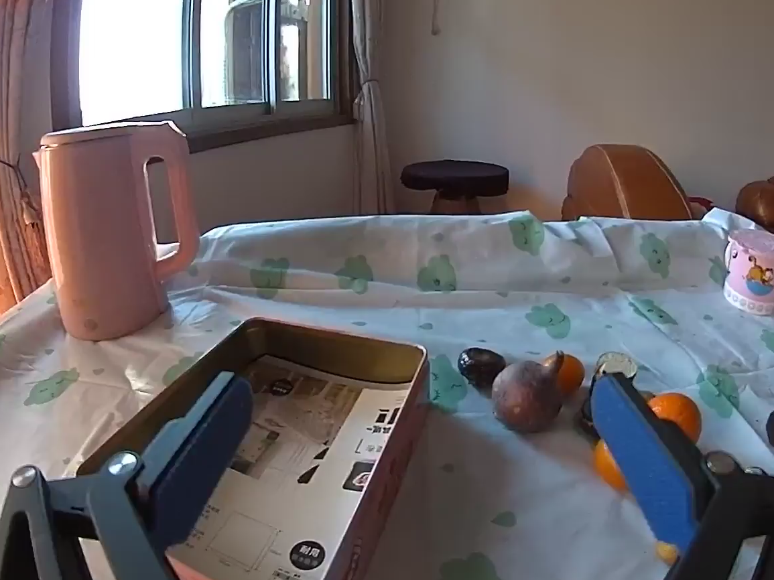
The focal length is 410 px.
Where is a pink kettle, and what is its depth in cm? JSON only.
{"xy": [110, 274], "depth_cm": 32.7}
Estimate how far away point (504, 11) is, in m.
2.160
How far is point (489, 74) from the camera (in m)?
2.328
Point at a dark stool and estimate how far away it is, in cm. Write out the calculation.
Pixel: (456, 183)
Opposite edges: (406, 187), (508, 187)
Size in the image = 508 − 406 = 102 px
True size ≈ 54.6 cm
Depth = focal length × true size / size in the image = 410 × 54.6 / 102 = 219.5 cm
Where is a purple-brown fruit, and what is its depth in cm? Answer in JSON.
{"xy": [527, 398], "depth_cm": 23.9}
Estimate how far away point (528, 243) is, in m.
0.478
